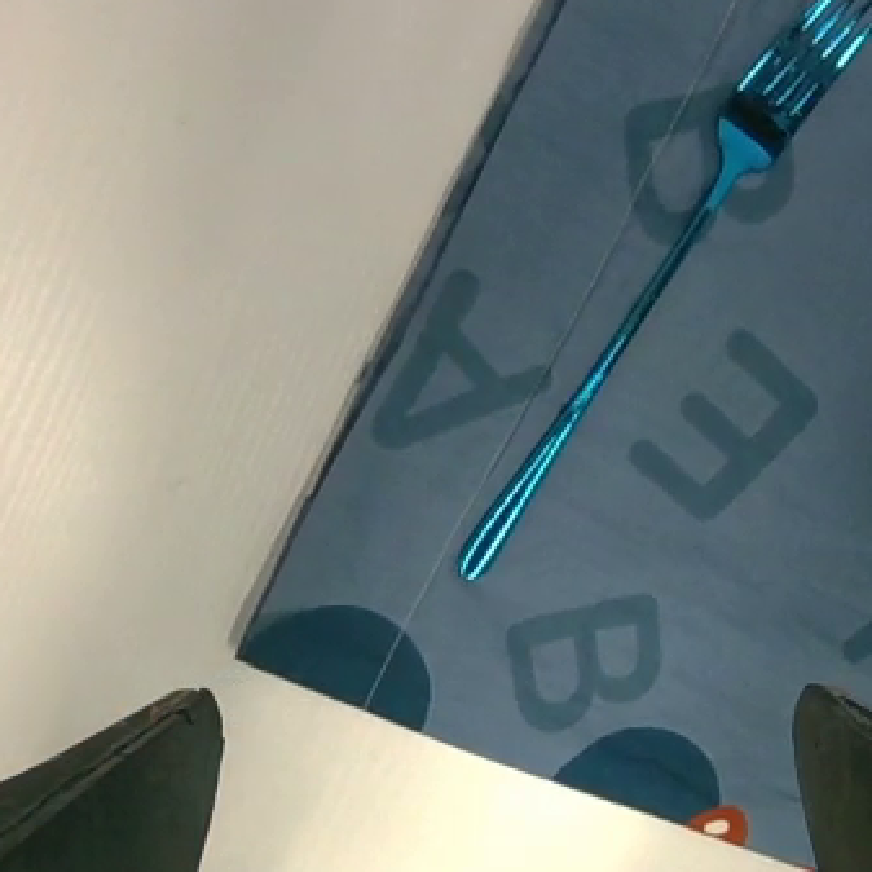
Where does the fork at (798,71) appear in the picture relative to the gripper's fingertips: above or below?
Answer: Above.
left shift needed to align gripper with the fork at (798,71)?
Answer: No.
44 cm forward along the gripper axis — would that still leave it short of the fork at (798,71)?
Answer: No.
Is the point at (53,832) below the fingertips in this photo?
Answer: Yes.
